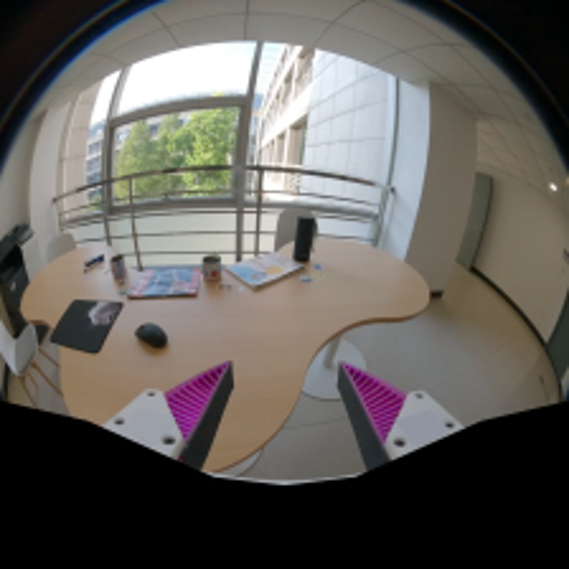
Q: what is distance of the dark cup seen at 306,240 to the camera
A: 3.3 feet
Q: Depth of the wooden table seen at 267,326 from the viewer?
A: 2.1 feet
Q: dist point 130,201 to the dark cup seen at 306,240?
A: 6.1 feet
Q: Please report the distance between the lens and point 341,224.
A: 7.6 feet
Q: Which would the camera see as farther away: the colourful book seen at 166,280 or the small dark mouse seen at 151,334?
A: the colourful book
